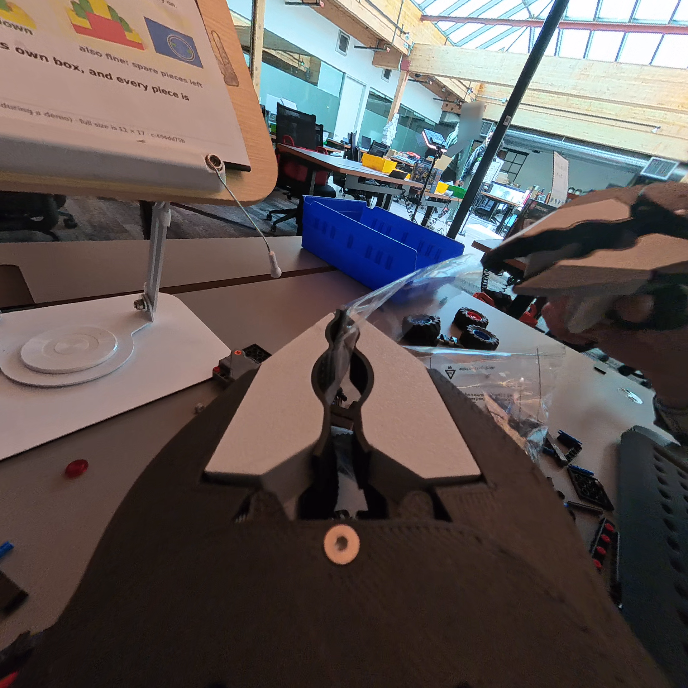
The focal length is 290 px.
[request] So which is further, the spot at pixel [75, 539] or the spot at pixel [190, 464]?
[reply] The spot at pixel [75, 539].
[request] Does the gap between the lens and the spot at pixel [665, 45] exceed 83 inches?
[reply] Yes.
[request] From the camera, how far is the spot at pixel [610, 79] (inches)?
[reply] 196.1 inches.
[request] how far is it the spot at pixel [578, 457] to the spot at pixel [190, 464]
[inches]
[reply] 15.9 inches.
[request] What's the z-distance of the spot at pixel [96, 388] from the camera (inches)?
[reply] 9.2 inches.
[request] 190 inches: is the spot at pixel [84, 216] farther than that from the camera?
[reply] No.
